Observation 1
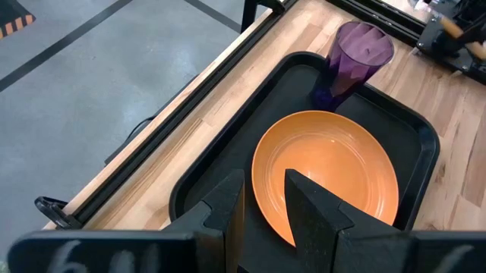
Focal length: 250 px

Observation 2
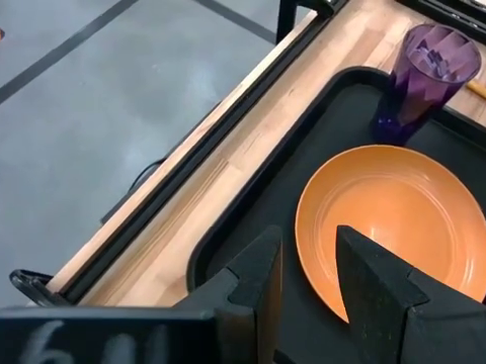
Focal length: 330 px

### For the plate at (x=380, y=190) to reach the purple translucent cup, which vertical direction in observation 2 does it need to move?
up

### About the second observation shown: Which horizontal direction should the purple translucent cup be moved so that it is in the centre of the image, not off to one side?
left

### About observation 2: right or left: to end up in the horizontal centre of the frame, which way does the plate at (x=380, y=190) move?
left

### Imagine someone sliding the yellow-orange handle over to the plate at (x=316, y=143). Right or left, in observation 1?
left

